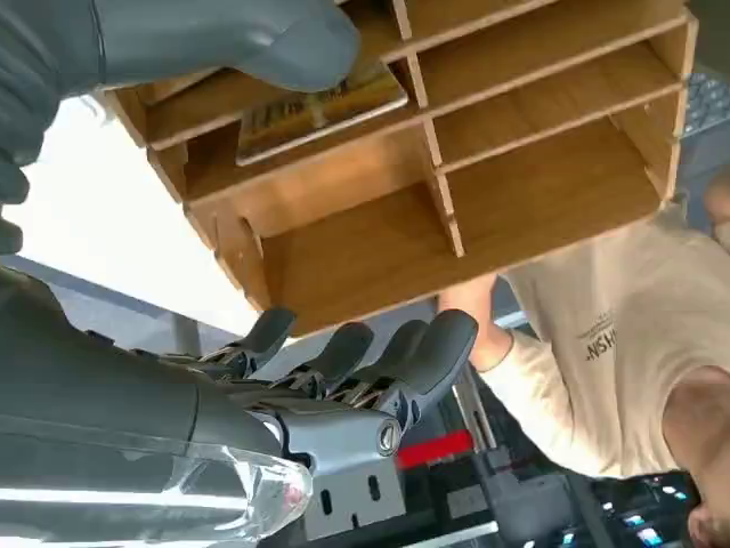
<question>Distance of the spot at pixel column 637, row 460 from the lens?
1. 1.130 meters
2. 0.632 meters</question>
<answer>2</answer>
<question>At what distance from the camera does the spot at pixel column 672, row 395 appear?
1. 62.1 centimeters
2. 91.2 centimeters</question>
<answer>1</answer>
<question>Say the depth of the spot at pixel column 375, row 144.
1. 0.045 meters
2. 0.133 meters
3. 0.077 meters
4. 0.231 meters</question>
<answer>4</answer>
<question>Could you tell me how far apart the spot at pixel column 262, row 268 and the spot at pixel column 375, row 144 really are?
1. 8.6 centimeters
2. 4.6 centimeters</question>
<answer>1</answer>
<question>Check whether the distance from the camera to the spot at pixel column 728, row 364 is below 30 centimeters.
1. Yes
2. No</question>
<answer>2</answer>
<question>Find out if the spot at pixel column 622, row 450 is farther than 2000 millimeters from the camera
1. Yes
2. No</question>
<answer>2</answer>
